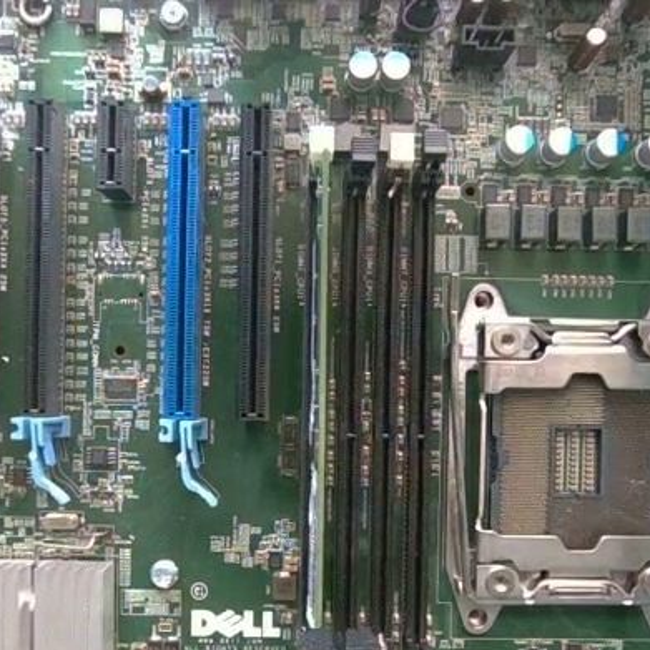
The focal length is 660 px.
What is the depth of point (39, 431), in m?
0.182
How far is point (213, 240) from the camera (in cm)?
19.6
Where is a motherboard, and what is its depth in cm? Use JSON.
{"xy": [133, 501], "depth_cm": 19.6}
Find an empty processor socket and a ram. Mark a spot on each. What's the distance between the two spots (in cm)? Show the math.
Empty processor socket: at (581, 441), depth ≈ 19.6 cm
Ram: at (316, 383), depth ≈ 19.3 cm
Difference across the image ≈ 8.1 cm
Depth difference = 19.6 − 19.3 = 0.3 cm
Total distance = √(difference across the image² + depth difference²) = √(8.1² + 0.3²) = 8.1 cm
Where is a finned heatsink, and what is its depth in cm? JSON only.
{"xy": [34, 630], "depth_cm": 18.8}
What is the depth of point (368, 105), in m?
0.196
